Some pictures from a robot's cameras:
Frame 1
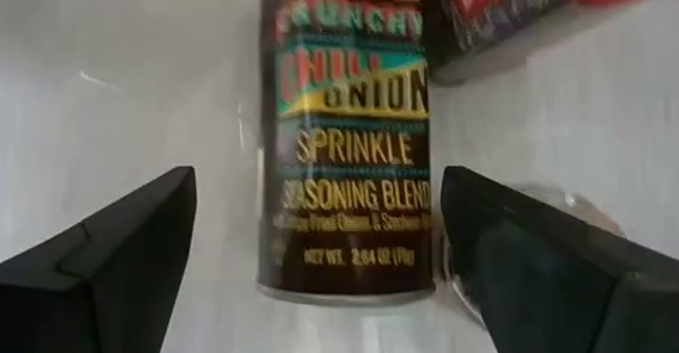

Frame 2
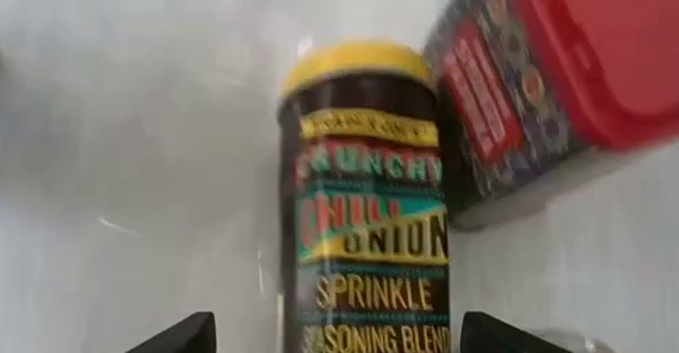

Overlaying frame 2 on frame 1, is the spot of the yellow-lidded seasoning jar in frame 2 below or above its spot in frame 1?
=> Below.
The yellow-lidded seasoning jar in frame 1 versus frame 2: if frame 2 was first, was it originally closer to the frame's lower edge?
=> Yes.
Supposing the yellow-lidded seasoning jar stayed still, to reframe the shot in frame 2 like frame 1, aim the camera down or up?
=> Down.
